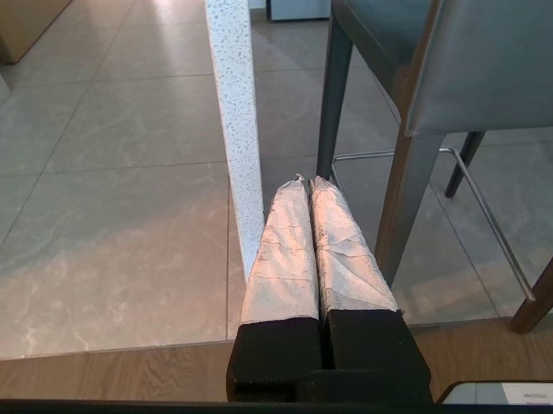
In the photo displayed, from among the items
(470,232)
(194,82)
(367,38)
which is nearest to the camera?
(367,38)

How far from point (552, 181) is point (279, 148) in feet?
2.804

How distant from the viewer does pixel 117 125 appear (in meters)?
1.374

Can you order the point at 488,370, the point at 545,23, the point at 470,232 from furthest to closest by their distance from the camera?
the point at 470,232, the point at 488,370, the point at 545,23

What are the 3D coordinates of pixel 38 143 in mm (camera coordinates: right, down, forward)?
(-841, -225, 1308)

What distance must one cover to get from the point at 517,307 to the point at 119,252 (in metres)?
0.982

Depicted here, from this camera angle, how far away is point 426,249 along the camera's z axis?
973 mm

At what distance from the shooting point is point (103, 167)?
1.215 m

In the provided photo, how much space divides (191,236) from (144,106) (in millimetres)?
718

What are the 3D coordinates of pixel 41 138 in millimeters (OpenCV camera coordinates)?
(-844, -247, 1329)

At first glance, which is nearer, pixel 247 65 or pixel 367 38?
pixel 247 65

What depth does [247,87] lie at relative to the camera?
0.392 m

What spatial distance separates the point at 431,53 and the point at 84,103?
1.478 m

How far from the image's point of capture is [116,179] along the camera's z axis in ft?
3.854

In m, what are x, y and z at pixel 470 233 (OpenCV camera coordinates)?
(0.525, 0.071, 1.010)

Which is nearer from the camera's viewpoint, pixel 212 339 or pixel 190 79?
pixel 212 339

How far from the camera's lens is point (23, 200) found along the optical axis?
111.0 centimetres

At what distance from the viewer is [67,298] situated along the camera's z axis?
882 millimetres

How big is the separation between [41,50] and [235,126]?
1.903 metres

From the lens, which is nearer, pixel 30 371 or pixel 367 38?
pixel 367 38

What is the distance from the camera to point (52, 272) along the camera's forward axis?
0.934 metres

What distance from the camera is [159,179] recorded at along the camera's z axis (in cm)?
117.3

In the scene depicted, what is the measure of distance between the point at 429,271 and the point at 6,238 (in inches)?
44.33
